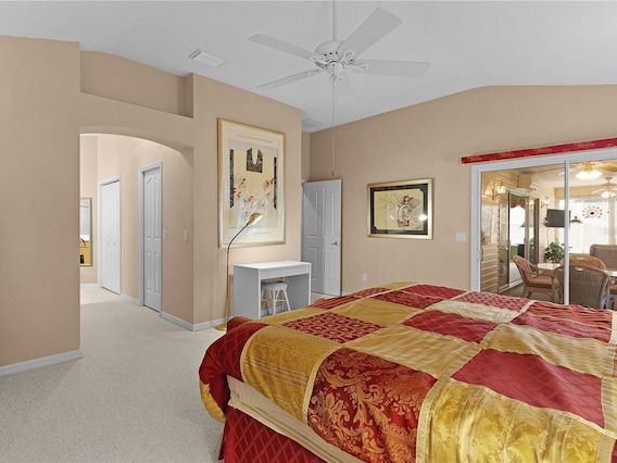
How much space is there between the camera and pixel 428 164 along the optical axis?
5048 millimetres

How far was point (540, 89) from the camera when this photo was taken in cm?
412

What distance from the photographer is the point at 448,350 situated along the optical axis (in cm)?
151

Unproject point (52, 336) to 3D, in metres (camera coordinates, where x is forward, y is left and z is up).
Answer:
(3.08, 2.27, -0.93)

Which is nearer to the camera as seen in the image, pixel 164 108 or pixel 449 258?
pixel 164 108

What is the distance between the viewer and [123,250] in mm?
5710

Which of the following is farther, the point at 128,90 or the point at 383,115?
the point at 383,115

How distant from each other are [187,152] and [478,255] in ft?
12.5

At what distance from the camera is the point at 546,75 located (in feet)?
12.5

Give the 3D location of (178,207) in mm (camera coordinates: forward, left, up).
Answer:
(4279, 1582, 297)

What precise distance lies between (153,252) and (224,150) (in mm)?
1799

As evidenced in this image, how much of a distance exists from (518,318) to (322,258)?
445 cm

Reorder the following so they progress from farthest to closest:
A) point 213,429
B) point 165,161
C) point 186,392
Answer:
point 165,161 > point 186,392 > point 213,429

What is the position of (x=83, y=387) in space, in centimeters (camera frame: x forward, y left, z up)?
(264, 171, -118)

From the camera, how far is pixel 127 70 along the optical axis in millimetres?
3668

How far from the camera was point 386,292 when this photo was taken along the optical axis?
2.64 meters

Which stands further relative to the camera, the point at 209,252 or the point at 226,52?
the point at 209,252

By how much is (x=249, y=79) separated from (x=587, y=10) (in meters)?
3.12

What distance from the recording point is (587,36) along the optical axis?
2.92 meters

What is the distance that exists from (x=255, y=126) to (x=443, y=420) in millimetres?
4251

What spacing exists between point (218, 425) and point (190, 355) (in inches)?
49.6

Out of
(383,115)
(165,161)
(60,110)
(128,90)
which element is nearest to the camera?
(60,110)

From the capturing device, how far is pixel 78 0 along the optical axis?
2.55 m
